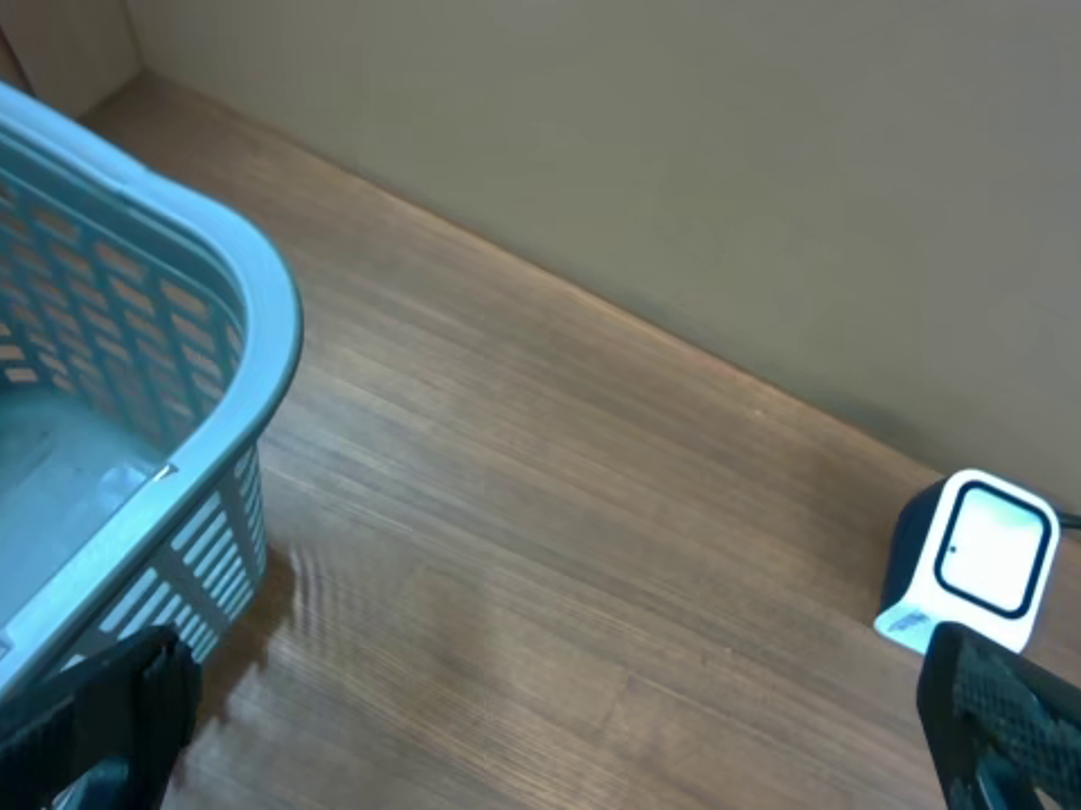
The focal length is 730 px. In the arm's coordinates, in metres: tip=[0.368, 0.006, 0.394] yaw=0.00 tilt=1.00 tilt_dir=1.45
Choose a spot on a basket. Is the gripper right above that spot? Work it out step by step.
Basket: pixel (68, 307)
Where the gripper would land: (425, 798)
Offset right in the picture ~ -0.214 m
Offset up in the picture ~ 0.218 m
Picture right, in the arm's axes = (cos(yaw), sin(yaw)) = (cos(0.00), sin(0.00)) = (1.000, 0.000)
Picture up, in the arm's axes = (-sin(yaw), cos(yaw)) = (0.000, 1.000)
Move = offset right * picture right + offset up * picture up = -0.214 * (1.000, 0.000) + 0.218 * (0.000, 1.000) = (-0.214, 0.218) m
Target = tip + move = (0.368, 0.006) + (-0.214, 0.218) = (0.154, 0.224) m
Distance to move = sqrt((-0.214)**2 + 0.218**2) = 0.305 m
Lined up (within 0.02 m)? 0.305 >= 0.02, so no
